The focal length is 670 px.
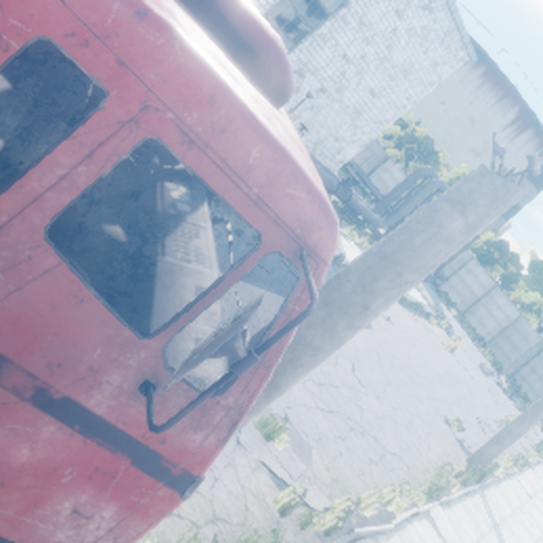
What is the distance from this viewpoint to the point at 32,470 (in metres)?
3.56

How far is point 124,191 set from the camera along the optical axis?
5.97 metres

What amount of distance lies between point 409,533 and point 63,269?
1099 centimetres

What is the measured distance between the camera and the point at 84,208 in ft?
15.7

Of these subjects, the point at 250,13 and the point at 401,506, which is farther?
the point at 401,506

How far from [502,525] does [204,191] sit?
15.6 metres

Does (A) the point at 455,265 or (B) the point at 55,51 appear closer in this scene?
(B) the point at 55,51

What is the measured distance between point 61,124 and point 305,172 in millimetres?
1211

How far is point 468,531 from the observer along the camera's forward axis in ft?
50.1

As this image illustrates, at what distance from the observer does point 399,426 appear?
16.5 m

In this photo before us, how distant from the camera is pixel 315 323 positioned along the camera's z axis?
4.83 meters

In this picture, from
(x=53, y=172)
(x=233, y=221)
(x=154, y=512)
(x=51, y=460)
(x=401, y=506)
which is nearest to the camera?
(x=53, y=172)

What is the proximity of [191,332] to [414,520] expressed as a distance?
411 inches

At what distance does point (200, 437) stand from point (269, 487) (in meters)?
6.30

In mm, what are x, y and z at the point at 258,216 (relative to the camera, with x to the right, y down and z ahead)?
(-35, -261, 3071)

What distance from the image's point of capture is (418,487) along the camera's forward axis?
14.5 metres

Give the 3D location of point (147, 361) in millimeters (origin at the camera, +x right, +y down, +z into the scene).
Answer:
(-531, 388, 3343)

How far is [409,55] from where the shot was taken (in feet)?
108

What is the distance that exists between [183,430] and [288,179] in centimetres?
138

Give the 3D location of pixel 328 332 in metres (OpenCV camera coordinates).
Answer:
(0.43, 0.40, 4.83)

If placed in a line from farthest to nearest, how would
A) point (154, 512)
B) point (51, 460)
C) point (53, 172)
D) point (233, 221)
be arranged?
point (233, 221) > point (154, 512) > point (51, 460) > point (53, 172)

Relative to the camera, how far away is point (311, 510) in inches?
396

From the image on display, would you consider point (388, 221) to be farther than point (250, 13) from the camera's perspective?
Yes
